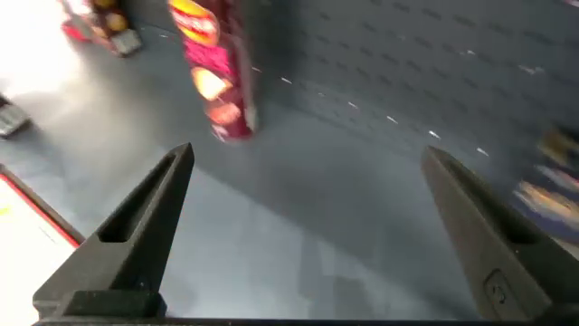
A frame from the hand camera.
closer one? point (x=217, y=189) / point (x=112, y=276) point (x=112, y=276)
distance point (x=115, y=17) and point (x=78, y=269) 21.8 in
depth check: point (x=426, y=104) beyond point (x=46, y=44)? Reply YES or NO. NO
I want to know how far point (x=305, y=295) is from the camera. 11.4 in
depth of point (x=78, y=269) 2.7 in
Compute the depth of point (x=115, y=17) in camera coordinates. 19.3 in
